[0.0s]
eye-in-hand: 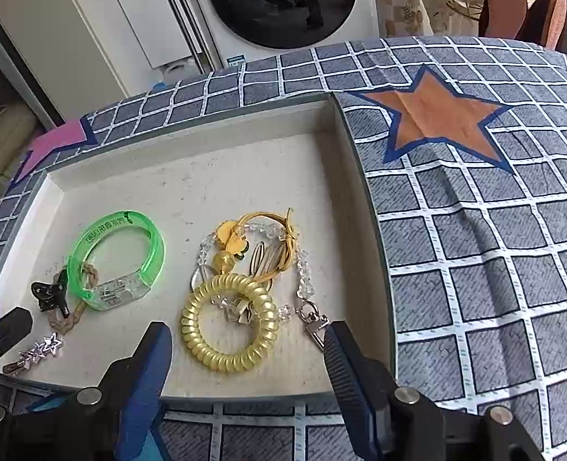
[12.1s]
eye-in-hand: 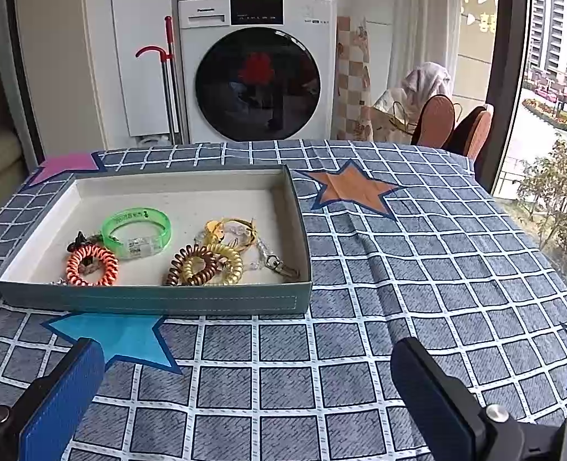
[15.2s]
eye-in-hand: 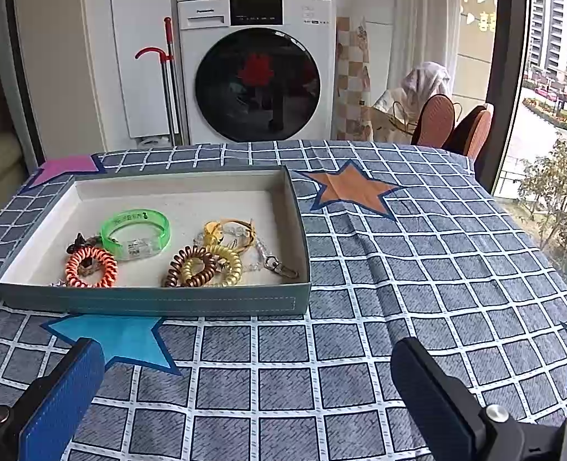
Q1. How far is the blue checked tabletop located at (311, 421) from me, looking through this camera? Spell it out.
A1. two hundred millimetres

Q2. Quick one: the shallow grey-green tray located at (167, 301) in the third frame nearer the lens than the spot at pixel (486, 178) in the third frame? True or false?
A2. true

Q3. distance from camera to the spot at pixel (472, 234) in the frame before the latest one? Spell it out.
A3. three hundred eighty millimetres

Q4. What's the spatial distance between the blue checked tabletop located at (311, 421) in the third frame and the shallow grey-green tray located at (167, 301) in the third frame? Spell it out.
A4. one hundred forty-one millimetres

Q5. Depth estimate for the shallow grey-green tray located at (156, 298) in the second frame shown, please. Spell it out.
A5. two hundred fifty millimetres

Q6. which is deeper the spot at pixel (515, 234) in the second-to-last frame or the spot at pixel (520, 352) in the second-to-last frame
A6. the spot at pixel (515, 234) in the second-to-last frame

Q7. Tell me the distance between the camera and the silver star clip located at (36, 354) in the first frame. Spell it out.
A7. one hundred eighty-six millimetres

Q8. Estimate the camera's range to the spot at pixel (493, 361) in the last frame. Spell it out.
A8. two hundred thirty-three millimetres

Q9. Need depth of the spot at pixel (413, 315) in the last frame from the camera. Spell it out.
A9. two hundred seventy-four millimetres

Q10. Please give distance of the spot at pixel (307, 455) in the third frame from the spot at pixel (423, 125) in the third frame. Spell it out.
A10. nine hundred two millimetres

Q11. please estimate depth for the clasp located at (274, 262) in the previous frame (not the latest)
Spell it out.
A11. three hundred sixteen millimetres

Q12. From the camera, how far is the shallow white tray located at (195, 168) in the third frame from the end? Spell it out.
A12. two hundred seventy-four millimetres

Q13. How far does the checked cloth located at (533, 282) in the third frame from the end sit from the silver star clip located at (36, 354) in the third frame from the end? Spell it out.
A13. three hundred thirty millimetres

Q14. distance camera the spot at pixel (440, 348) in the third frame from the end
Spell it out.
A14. one hundred fifty-five millimetres

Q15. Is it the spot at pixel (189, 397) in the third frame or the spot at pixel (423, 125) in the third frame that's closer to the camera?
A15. the spot at pixel (189, 397) in the third frame

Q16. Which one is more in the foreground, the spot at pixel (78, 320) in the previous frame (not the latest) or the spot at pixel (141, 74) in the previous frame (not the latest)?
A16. the spot at pixel (78, 320) in the previous frame (not the latest)

